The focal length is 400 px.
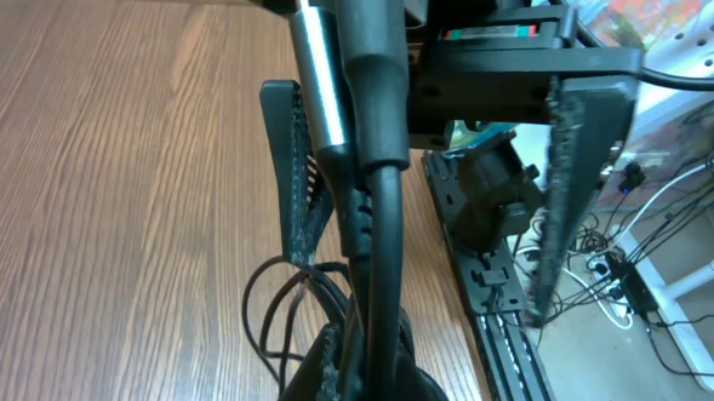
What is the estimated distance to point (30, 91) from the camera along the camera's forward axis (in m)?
0.581

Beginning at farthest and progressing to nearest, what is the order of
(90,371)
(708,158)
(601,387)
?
(601,387) > (708,158) > (90,371)

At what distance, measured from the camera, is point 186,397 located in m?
0.376

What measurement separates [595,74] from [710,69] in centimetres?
27.6

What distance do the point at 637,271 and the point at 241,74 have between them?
168.2 cm

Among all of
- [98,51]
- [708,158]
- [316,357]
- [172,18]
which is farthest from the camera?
[708,158]

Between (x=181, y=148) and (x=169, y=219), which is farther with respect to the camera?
(x=181, y=148)

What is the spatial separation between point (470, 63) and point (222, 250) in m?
0.402

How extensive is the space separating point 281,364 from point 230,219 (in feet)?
0.625

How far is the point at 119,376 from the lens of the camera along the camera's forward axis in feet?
1.247

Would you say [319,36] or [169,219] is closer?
[319,36]

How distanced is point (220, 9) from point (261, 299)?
1.967ft

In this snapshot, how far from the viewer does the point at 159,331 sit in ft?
1.340

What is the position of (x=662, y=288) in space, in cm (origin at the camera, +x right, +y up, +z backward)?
(122.3, -35.4, -152.1)

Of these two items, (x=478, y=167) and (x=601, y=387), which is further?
(x=601, y=387)

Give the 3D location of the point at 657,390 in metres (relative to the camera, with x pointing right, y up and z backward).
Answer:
(1.041, -0.659, -1.309)

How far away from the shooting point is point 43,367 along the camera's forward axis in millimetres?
377

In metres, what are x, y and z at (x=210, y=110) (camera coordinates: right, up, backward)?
(-0.221, 0.135, -0.604)

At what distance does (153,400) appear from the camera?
1.217 ft

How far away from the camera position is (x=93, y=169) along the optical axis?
517 millimetres

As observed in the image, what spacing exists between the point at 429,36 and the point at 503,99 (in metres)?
0.037

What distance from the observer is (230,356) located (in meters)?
0.402

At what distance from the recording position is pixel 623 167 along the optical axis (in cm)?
150.3
